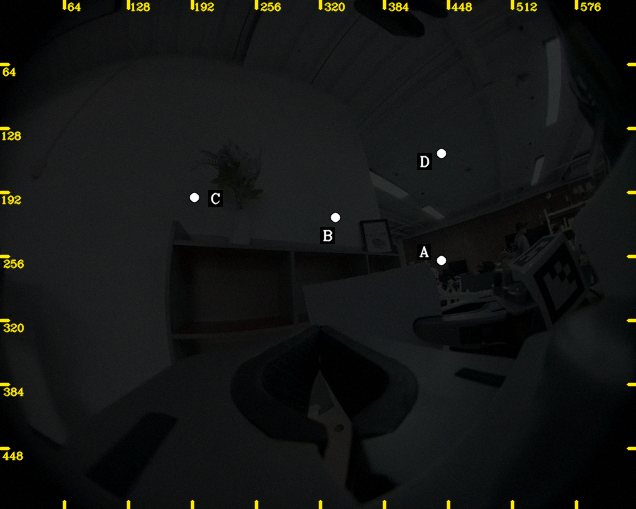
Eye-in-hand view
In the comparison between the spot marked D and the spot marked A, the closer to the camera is the spot marked D.
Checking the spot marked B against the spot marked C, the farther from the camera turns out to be the spot marked B.
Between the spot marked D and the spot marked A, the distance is 4.27 meters.
